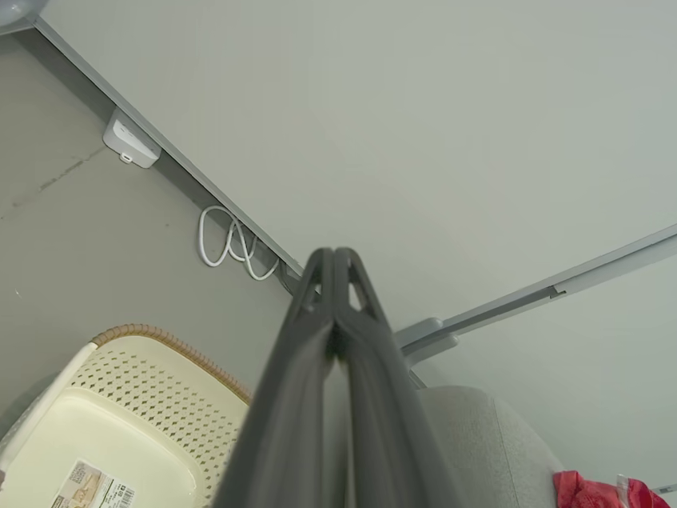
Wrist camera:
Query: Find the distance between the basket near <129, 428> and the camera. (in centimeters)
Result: Roughly 48.8 centimeters.
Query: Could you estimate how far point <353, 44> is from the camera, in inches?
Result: About 21.4 inches from the camera.
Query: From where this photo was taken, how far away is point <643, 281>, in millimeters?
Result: Depth: 769 millimeters.
